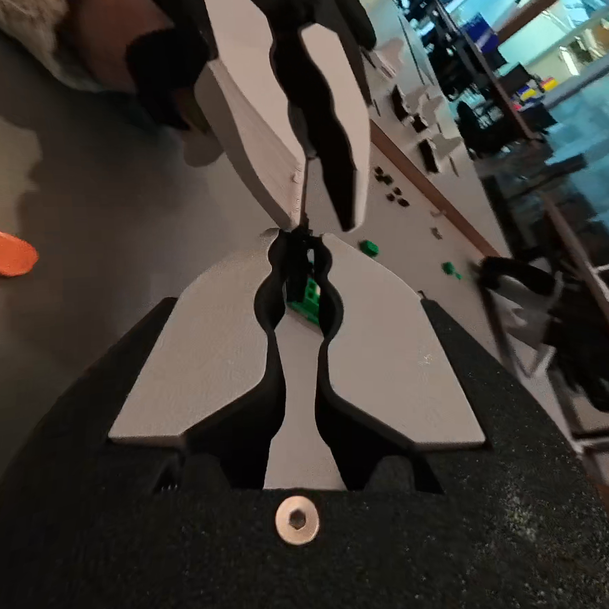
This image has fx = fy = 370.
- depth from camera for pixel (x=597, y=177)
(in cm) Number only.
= 402.9
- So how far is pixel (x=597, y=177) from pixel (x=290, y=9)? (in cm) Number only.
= 526.6
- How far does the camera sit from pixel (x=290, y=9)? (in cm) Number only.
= 14.1
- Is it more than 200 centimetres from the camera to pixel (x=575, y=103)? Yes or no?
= Yes
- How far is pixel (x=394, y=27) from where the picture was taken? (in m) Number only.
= 0.984
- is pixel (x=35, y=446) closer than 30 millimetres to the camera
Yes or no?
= No
